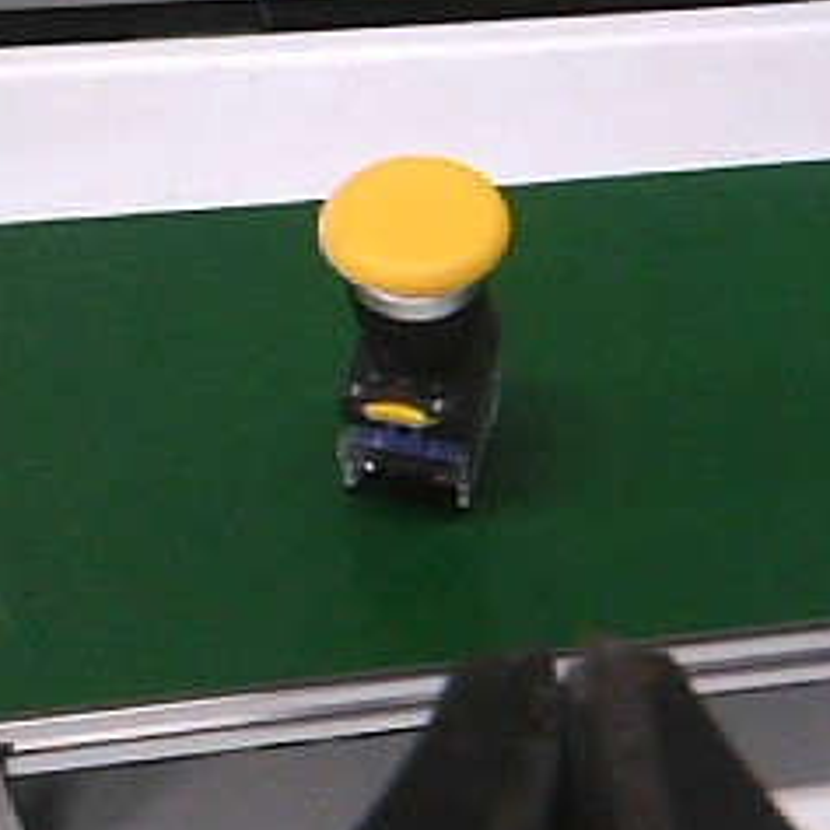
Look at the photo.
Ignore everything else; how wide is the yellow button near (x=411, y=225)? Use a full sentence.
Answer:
The physical width of the yellow button near (x=411, y=225) comes out to 3.7 centimetres.
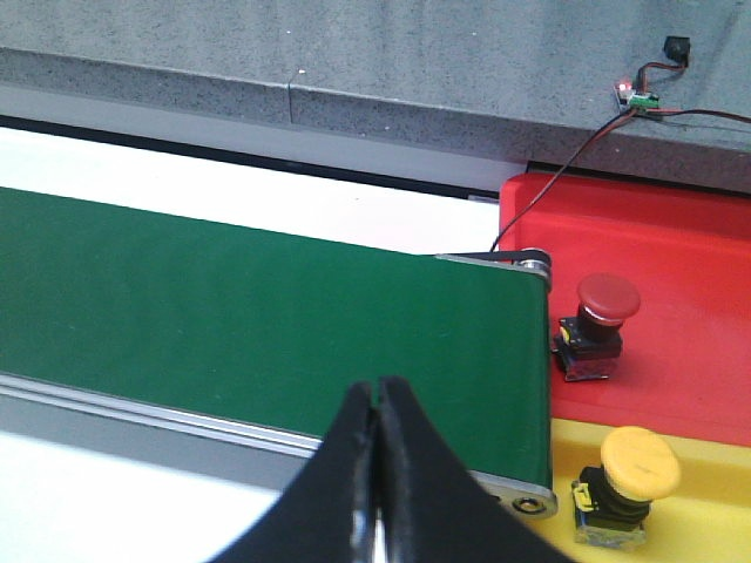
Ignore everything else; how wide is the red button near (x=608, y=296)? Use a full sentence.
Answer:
The physical width of the red button near (x=608, y=296) comes out to 3.6 centimetres.
